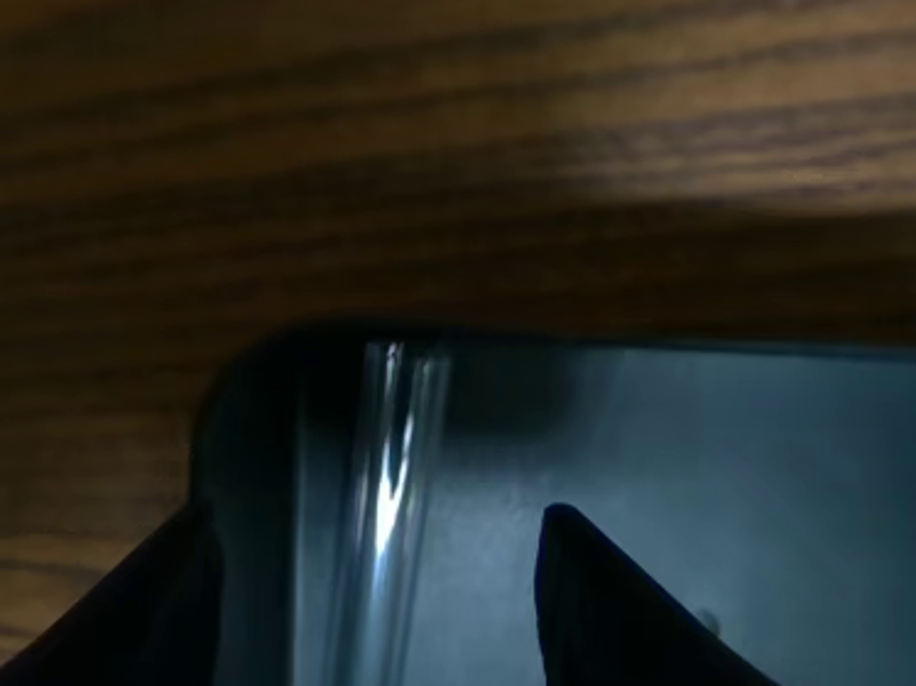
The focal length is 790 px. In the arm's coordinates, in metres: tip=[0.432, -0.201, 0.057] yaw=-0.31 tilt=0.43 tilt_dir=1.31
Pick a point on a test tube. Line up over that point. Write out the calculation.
Test tube: at (390, 427)
Spot straight below the gripper: (387, 427)
Offset right in the picture: about 0.001 m
Offset up in the picture: about -0.001 m
Picture right, in the arm's axes = (cos(yaw), sin(yaw)) = (cos(-0.31), sin(-0.31)) = (0.952, -0.305)
Picture up, in the arm's axes = (-sin(yaw), cos(yaw)) = (0.305, 0.952)
Move = offset right * picture right + offset up * picture up = 0.001 * (0.952, -0.305) + (-0.001) * (0.305, 0.952) = (0.001, -0.001) m
New position = tip + move = (0.432, -0.201) + (0.001, -0.001) = (0.433, -0.202) m
Distance to move = sqrt(0.001^2 + (-0.001)^2) = 0.001 m
Lined up to begin with (within 0.02 m)? 0.001 < 0.02, so yes
